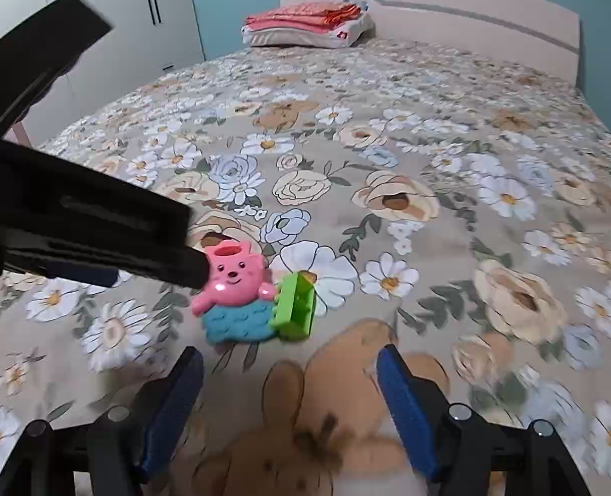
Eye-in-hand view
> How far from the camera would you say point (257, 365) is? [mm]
around 193 mm
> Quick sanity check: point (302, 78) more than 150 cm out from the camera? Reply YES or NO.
NO
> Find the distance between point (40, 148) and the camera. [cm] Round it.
around 74 cm
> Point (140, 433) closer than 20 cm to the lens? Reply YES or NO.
YES
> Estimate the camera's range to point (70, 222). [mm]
around 60 mm
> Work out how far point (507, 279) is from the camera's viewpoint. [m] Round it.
around 0.22 m
